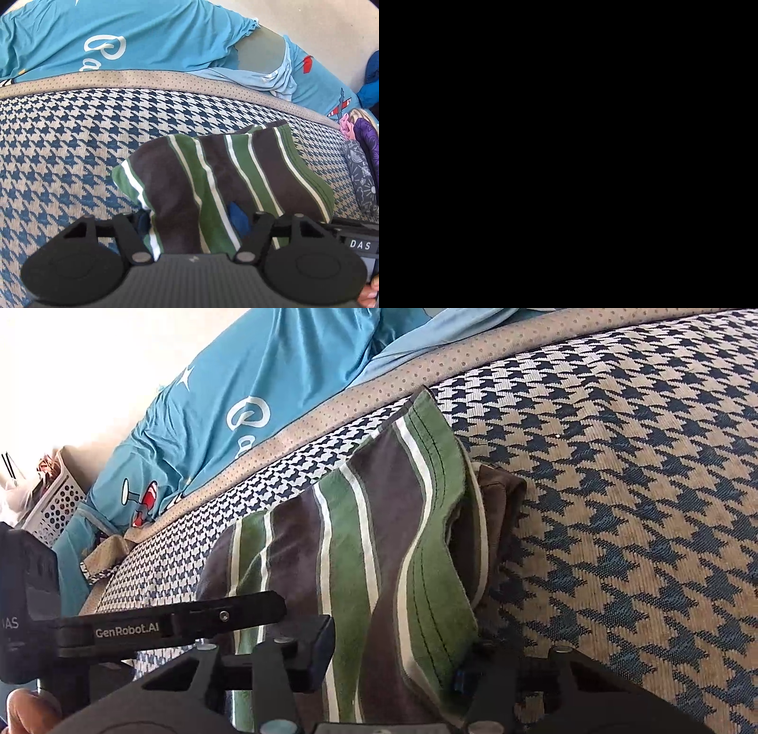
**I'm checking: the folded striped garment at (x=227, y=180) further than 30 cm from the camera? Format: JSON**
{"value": false}

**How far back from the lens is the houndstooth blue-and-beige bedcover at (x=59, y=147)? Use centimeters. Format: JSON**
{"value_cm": 16}

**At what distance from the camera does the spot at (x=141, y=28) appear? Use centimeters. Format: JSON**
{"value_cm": 22}

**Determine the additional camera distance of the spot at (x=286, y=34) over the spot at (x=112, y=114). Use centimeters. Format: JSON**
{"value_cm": 12}

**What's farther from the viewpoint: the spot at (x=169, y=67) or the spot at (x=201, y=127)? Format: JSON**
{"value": "spot at (x=169, y=67)"}

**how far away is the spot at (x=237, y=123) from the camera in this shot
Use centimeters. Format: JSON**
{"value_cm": 27}

